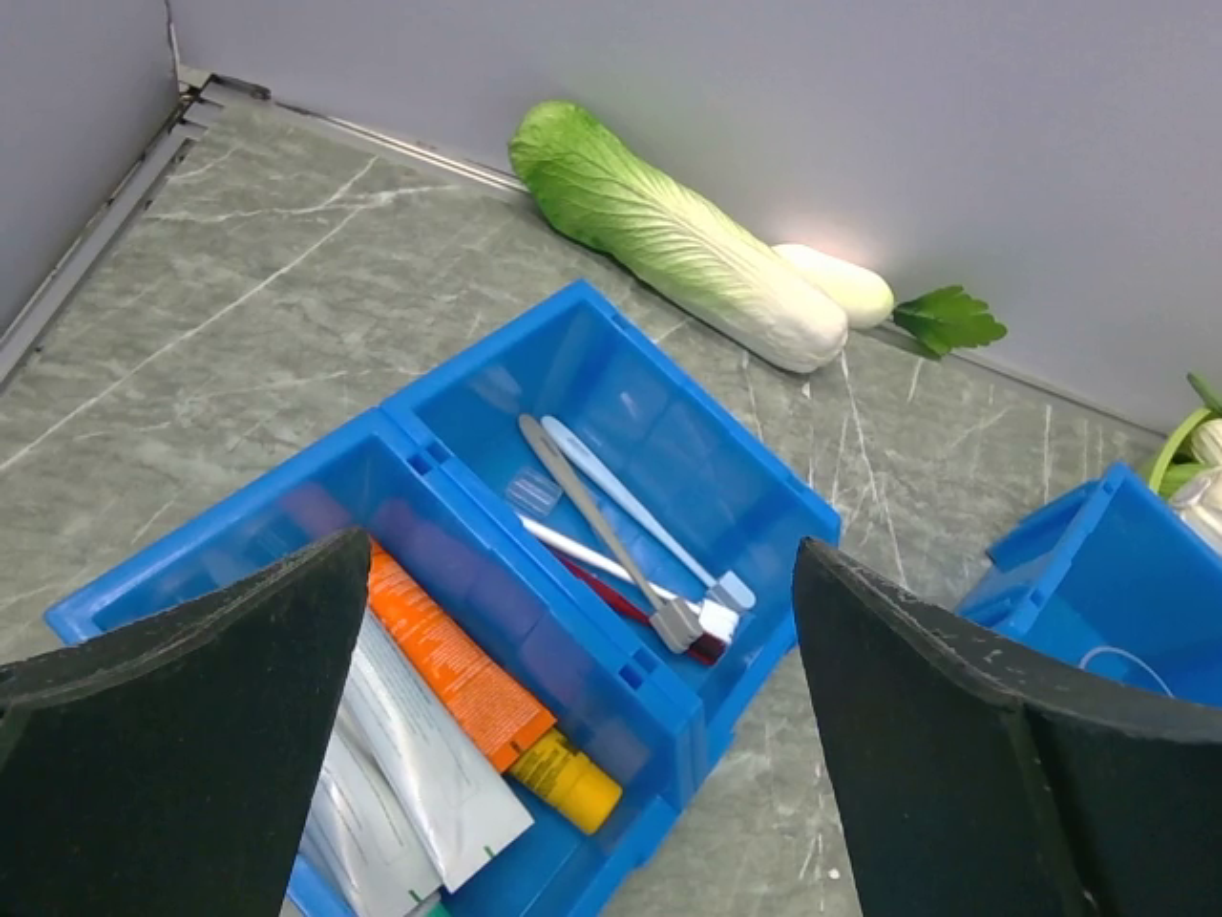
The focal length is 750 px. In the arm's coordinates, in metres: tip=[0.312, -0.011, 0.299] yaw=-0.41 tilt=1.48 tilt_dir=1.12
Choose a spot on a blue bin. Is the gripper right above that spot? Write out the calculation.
Blue bin: pixel (417, 472)
Going straight down, the gripper lands at: (414, 780)
Error right in the image ≈ -0.026 m
Error up in the image ≈ 0.120 m
Image right, in the arm's axes = (cos(yaw), sin(yaw)) = (cos(-0.41), sin(-0.41)) = (0.917, -0.399)
Image up, in the arm's axes = (-sin(yaw), cos(yaw)) = (0.399, 0.917)
Move = error right × image right + error up × image up = -0.026 × (0.917, -0.399) + 0.120 × (0.399, 0.917) = (0.024, 0.120) m
Goal = tip + move = (0.312, -0.011) + (0.024, 0.120) = (0.336, 0.109) m
Length of the move = √(0.024² + 0.120²) = 0.122 m
Lined up (within 0.02 m)? 0.122 ≥ 0.02, so no
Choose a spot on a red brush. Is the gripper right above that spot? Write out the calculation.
Red brush: pixel (707, 650)
Going straight down, the gripper lands at: (414, 780)
Error right in the image ≈ 0.166 m
Error up in the image ≈ 0.093 m
Image right, in the arm's axes = (cos(yaw), sin(yaw)) = (cos(-0.41), sin(-0.41)) = (0.917, -0.399)
Image up, in the arm's axes = (-sin(yaw), cos(yaw)) = (0.399, 0.917)
Move = error right × image right + error up × image up = 0.166 × (0.917, -0.399) + 0.093 × (0.399, 0.917) = (0.189, 0.019) m
Goal = tip + move = (0.312, -0.011) + (0.189, 0.019) = (0.501, 0.008) m
Length of the move = √(0.189² + 0.019²) = 0.190 m
Lined up (within 0.02 m)? 0.190 ≥ 0.02, so no
